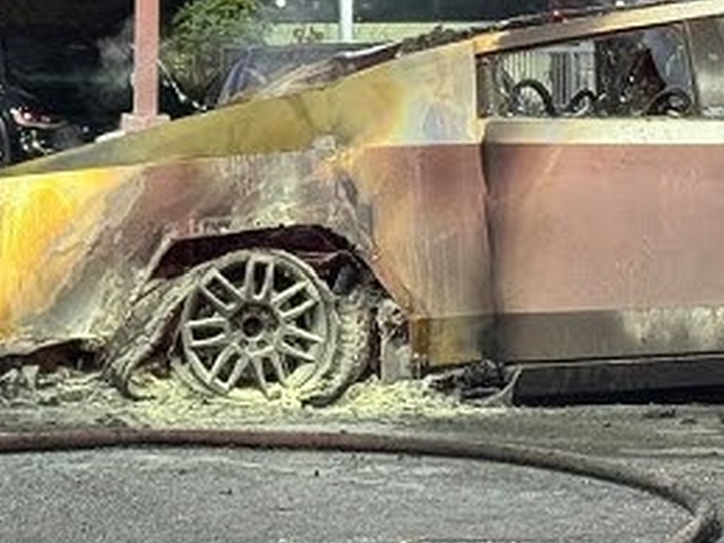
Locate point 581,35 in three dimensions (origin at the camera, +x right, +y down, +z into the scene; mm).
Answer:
(755, -814, 8044)

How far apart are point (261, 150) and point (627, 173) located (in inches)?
49.0

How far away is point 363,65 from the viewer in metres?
8.39

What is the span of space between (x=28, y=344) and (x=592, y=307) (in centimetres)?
196

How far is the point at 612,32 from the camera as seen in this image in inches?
317

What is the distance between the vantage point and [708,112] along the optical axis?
7972mm

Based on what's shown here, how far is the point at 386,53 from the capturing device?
27.8 feet

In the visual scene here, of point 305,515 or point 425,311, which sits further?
point 425,311

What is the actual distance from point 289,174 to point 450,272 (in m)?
0.64

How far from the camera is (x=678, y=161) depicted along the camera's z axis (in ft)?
25.8

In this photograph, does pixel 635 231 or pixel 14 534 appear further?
pixel 635 231

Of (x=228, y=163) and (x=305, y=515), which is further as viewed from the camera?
(x=228, y=163)

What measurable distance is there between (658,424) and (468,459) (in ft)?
3.19

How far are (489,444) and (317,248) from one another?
3.85 feet

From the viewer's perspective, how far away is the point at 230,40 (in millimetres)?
26568

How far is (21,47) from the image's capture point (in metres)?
20.8

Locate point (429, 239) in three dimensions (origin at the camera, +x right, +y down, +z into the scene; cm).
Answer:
(22, -11, 784)

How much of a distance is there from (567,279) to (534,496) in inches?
47.5

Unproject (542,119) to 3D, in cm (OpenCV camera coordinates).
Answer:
(61, -51, 789)

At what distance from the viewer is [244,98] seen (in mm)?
8572

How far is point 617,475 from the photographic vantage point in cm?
682
